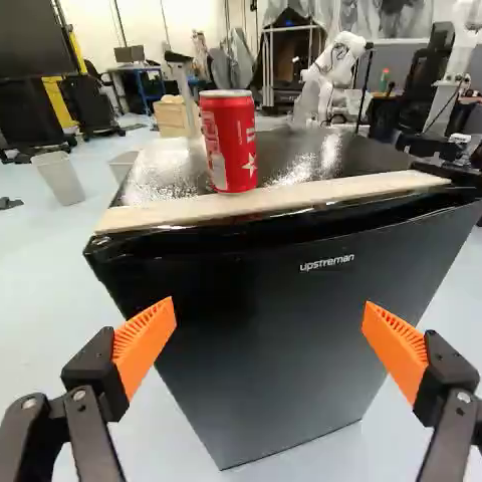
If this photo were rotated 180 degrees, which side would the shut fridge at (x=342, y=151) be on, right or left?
left
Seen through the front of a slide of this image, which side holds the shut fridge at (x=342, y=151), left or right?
right
